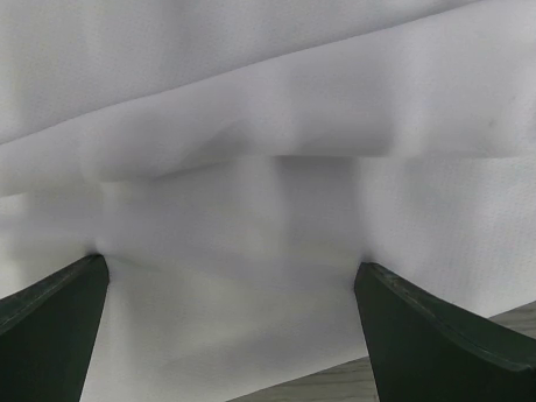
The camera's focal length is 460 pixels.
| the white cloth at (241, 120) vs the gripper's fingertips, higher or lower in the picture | Higher. |
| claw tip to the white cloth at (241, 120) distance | 49 millimetres. |
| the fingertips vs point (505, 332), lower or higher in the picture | Higher. |
